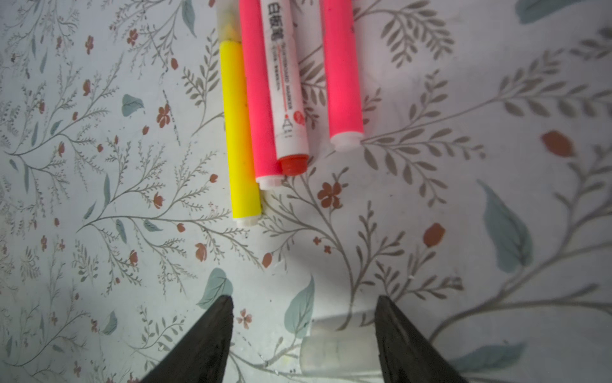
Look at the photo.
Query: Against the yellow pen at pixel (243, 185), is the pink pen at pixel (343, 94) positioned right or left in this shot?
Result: right
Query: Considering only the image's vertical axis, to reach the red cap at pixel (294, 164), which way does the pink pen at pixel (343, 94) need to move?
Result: down
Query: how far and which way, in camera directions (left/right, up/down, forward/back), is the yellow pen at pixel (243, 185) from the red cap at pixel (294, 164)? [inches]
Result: left 1.1, down 0.4 and forward 0.4
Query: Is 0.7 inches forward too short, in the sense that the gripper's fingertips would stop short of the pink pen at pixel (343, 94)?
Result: Yes.
